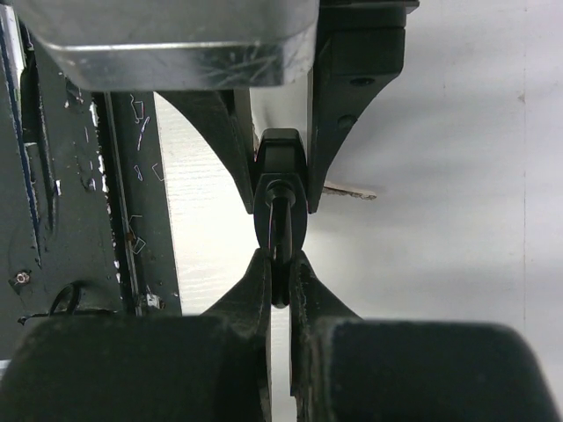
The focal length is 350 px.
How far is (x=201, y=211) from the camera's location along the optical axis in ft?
0.799

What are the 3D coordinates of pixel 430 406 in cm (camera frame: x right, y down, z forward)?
(1.3, 1.7, 2.9)

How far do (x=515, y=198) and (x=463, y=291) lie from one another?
69mm

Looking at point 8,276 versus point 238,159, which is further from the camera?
point 8,276

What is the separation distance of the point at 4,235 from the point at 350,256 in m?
0.257

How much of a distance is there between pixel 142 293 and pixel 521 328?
27.8 cm

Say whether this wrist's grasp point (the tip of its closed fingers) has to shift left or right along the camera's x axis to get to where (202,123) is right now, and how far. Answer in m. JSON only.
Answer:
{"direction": "left", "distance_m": 0.031}

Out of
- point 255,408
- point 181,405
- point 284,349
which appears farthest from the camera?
point 284,349

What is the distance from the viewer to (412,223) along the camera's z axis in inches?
9.00

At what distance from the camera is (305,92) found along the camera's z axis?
0.734ft

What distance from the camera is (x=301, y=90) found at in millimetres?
224

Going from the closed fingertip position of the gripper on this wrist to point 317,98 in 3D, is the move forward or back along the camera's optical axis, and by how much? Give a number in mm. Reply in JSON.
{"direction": "back", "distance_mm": 27}

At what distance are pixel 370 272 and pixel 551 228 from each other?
0.118 meters

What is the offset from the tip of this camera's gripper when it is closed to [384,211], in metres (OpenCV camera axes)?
(0.067, -0.021, 0.080)

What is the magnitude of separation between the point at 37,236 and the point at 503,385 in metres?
0.304

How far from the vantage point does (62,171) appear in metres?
0.249

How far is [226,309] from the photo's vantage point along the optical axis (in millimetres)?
82

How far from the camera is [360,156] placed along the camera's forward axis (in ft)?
0.741

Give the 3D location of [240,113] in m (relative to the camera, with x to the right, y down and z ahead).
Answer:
(-0.019, -0.043, 0.147)

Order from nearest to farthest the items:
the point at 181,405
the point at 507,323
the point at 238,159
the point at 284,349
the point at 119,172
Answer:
the point at 181,405 < the point at 284,349 < the point at 238,159 < the point at 507,323 < the point at 119,172

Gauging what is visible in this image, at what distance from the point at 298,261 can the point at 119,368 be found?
9.5 cm

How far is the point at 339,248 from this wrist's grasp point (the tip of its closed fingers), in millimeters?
95

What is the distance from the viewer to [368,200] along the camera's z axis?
0.230m

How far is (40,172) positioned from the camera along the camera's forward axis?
0.250 metres

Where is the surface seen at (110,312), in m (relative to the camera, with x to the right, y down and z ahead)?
(-0.133, 0.074, 0.260)

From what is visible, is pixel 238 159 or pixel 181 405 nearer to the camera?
pixel 181 405
